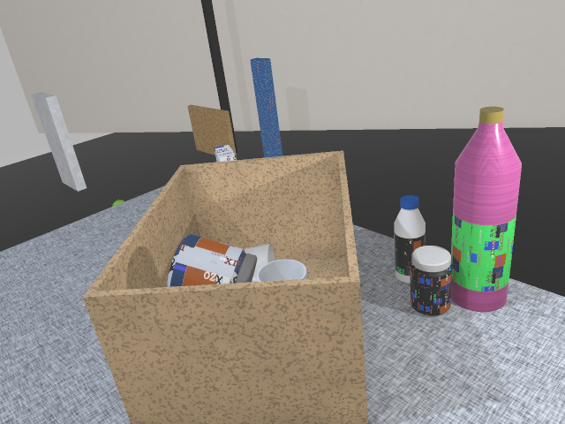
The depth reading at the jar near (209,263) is 581 mm.
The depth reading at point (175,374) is 553 mm.
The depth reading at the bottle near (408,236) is 784 mm.
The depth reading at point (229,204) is 885 mm.
